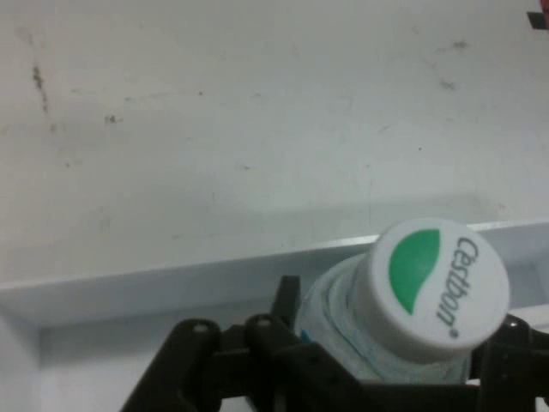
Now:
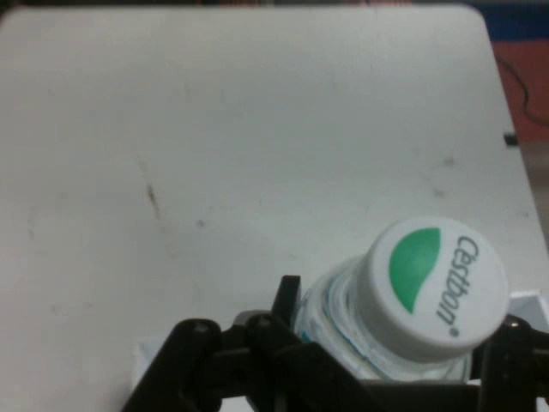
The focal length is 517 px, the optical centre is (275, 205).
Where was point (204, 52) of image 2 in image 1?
out of view
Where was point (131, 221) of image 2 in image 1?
[6, 114]
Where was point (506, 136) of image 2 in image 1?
[532, 17]
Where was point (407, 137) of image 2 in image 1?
[404, 11]
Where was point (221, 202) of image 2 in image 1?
[143, 92]
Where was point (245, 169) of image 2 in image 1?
[179, 46]
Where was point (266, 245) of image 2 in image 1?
[208, 152]
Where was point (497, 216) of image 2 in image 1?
[523, 119]
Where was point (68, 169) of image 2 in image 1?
out of view
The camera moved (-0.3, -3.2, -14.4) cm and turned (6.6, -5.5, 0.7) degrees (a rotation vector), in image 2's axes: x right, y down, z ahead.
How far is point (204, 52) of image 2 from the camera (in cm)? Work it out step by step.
Match in image 1: out of view, so can't triangulate
Depth by eye ≈ 62.0 cm
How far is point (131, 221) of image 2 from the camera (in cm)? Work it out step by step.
Match in image 1: (6, 114)
Lens distortion: small
Without the rotation = (6, 114) rotated by (-6.6, 5.5, -0.7) degrees = (69, 180)
Disparity in x = 69 - 131 = -62 px
Pixels from centre = 69 - 275 = -206 px
Depth = (focal length · move right - pixels from centre · move ahead) / disparity = (517 · (-0.3) - (-206) · (-14.4)) / (-62) = (-155.1 - 2966.4) / (-62) = -3121.5 / (-62) = 50.3 cm
